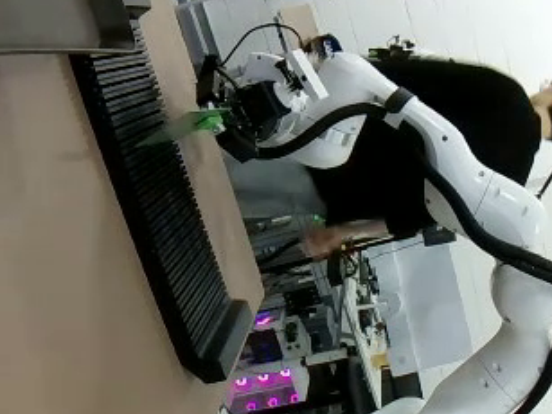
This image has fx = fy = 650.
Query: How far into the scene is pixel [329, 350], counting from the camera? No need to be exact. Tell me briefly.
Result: Around 2.9 metres.
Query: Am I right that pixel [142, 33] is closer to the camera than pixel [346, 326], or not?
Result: Yes.
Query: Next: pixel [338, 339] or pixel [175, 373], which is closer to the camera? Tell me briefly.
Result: Pixel [175, 373], I think.
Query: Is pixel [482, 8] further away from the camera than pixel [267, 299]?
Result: Yes.
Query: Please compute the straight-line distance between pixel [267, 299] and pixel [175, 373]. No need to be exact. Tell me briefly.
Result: I'd say 2.2 metres.
